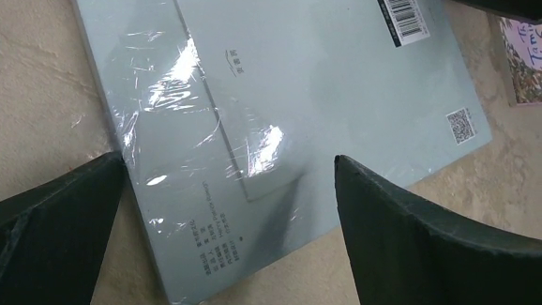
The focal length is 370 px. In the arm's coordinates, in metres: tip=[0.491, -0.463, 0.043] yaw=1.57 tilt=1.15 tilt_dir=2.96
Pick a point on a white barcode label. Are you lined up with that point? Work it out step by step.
White barcode label: at (398, 6)
Where the gripper would land if lowered straight down: (224, 163)
Gap right in the picture ~ 0.108 m
Gap up in the picture ~ 0.097 m
Picture right, in the arm's axes = (cos(yaw), sin(yaw)) = (cos(1.57), sin(1.57)) = (0.001, 1.000)
Picture up, in the arm's axes = (-sin(yaw), cos(yaw)) = (-1.000, 0.001)
Move = gap right * picture right + gap up * picture up = 0.108 * (0.001, 1.000) + 0.097 * (-1.000, 0.001) = (-0.097, 0.108) m
Goal = tip + move = (0.491, -0.463) + (-0.097, 0.108) = (0.394, -0.355) m
Length of the move = sqrt((-0.097)**2 + 0.108**2) = 0.145 m
Lined up (within 0.02 m)? 0.145 >= 0.02, so no
